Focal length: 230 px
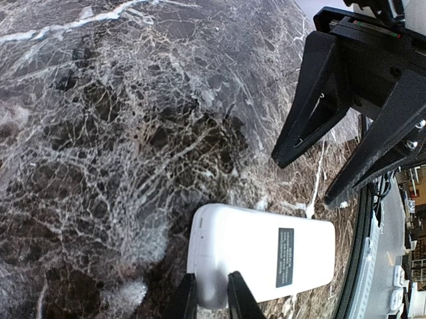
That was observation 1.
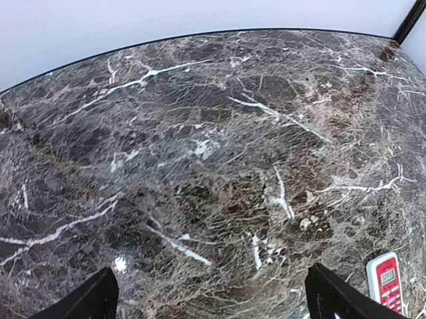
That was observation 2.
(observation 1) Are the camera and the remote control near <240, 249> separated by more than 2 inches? yes
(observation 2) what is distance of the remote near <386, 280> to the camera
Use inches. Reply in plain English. It's about 8.1 inches away.
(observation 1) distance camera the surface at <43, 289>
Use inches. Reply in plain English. Close to 2.6 inches.
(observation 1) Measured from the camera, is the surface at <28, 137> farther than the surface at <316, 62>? no
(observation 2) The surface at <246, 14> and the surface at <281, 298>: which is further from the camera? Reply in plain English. That's the surface at <246, 14>.
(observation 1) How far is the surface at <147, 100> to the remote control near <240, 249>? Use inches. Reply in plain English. About 3.6 inches, straight-line.
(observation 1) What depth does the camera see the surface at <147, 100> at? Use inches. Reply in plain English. I'd say 4.6 inches.
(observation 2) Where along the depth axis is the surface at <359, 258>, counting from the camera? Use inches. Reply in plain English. The camera is 9.3 inches from the surface at <359, 258>.
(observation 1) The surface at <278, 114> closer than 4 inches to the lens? no
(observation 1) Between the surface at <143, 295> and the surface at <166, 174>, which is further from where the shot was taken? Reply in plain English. The surface at <166, 174> is more distant.
